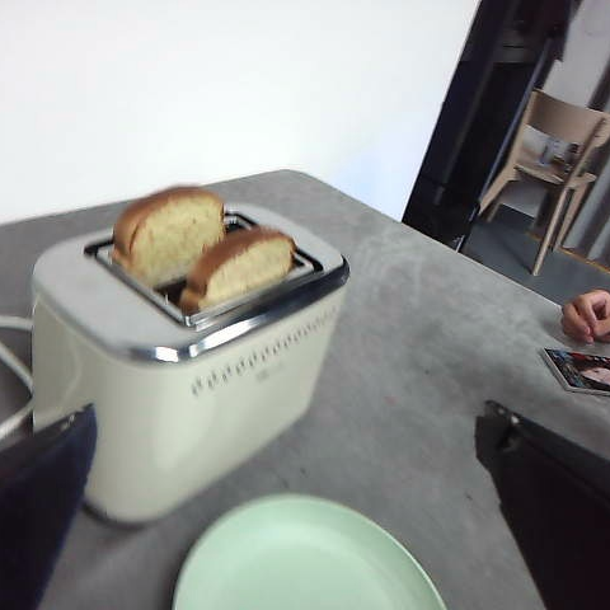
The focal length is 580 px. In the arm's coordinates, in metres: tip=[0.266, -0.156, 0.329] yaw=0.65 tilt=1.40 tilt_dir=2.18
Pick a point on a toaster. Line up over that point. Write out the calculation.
Toaster: at (191, 381)
Spot straight below the gripper: below the image
Gap right in the image ≈ -0.036 m
Gap up in the image ≈ 0.201 m
Image right, in the arm's axes = (cos(yaw), sin(yaw)) = (cos(0.65), sin(0.65)) = (0.796, 0.605)
Image up, in the arm's axes = (-sin(yaw), cos(yaw)) = (-0.605, 0.796)
Move = gap right × image right + gap up × image up = -0.036 × (0.796, 0.605) + 0.201 × (-0.605, 0.796) = (-0.150, 0.138) m
New position = tip + move = (0.266, -0.156) + (-0.150, 0.138) = (0.116, -0.018) m
Length of the move = √((-0.150)² + 0.138²) = 0.204 m
Lined up before moving (within 0.02 m)? 0.204 ≥ 0.02, so no
